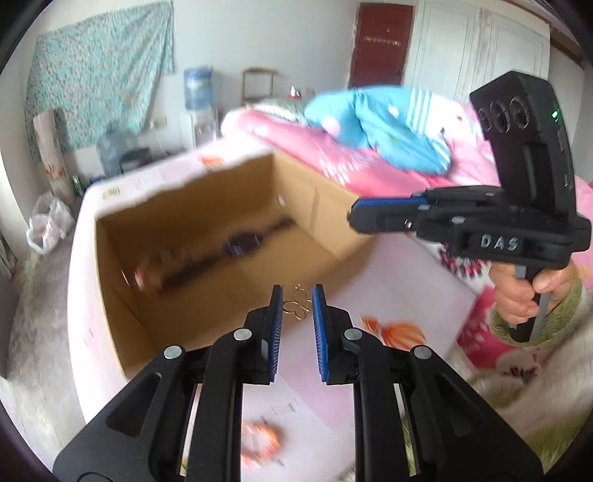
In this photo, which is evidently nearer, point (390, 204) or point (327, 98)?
point (390, 204)

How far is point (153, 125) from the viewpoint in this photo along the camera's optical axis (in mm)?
1446

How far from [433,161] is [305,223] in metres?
0.439

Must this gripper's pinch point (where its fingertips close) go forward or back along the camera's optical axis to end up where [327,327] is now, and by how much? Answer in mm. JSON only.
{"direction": "back", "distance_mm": 46}

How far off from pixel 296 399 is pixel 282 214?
0.299m

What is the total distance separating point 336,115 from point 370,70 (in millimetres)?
2551

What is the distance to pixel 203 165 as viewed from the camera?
1.776 feet

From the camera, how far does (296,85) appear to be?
213.8 cm

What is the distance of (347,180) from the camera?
50.6 centimetres

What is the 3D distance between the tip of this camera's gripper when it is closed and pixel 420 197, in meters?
0.105

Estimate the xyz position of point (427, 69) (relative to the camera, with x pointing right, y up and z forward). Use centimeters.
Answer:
(146.0, 187.8, 173.7)

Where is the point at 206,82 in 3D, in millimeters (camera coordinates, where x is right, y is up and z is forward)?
(-718, 1199, 1372)

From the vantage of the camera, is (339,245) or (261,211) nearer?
(339,245)

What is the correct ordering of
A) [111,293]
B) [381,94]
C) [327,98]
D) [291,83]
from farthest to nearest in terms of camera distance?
1. [291,83]
2. [381,94]
3. [327,98]
4. [111,293]

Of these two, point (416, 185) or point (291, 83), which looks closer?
point (416, 185)

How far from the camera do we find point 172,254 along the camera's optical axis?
30.6 cm

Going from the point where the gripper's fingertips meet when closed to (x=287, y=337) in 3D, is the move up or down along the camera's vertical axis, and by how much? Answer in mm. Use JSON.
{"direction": "down", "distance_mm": 81}

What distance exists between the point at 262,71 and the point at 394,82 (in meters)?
1.584

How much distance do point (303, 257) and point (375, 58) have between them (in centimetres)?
302.7

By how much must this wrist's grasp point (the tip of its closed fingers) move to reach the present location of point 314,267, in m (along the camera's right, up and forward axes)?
(0.023, -0.011, 0.190)

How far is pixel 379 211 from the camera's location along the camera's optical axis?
138mm

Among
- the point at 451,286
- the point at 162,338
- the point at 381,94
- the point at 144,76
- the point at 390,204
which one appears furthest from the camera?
the point at 144,76

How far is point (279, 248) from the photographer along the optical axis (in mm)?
342

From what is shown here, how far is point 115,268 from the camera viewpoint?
213 millimetres

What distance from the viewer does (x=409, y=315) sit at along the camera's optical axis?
0.896ft

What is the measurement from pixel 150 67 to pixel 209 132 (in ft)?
2.686

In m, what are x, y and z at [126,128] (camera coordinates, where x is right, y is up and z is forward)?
(-1.366, 0.857, 1.272)
